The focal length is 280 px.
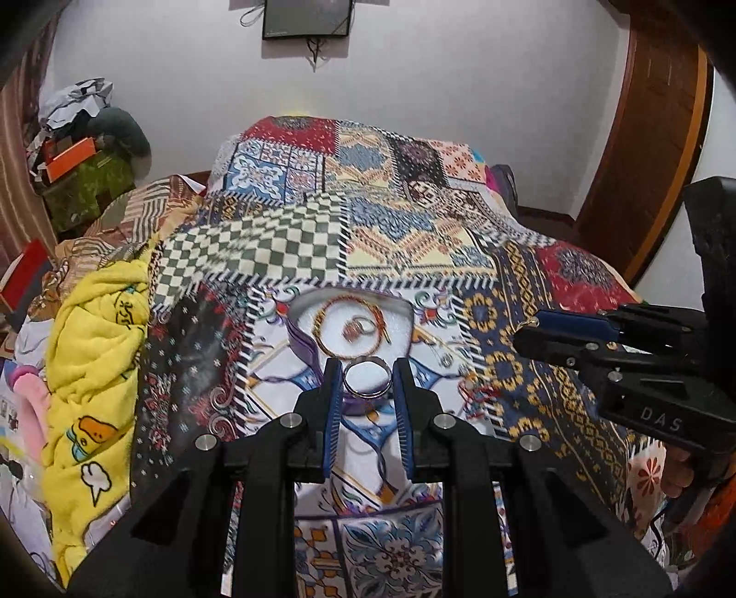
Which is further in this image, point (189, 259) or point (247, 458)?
point (189, 259)

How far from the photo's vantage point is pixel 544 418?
192mm

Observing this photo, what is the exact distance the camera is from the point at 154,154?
107.6 cm

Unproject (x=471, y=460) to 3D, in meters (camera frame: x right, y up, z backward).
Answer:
(0.026, -0.042, -0.060)

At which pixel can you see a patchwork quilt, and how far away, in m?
(460,257), 0.308 m

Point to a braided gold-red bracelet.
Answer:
[321,340]

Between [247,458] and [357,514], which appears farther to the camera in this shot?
[357,514]

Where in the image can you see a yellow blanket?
(92, 359)

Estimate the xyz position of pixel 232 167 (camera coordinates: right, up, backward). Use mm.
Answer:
(-274, 258, -475)

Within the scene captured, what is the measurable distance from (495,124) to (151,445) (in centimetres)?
185.9

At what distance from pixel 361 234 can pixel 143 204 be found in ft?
2.85

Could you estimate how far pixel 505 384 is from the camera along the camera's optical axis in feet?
0.72

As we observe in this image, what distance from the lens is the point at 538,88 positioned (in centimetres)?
110.7

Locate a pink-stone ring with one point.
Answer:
(354, 329)

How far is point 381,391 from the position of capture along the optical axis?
0.581 feet

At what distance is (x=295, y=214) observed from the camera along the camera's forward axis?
1.036 feet

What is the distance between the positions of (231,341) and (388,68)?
142.3 cm

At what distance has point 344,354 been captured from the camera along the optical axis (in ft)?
0.65

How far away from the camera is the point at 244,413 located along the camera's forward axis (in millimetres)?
178

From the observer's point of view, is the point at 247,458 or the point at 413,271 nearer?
the point at 247,458

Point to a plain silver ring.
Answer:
(368,377)

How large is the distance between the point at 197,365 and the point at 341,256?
0.18 m
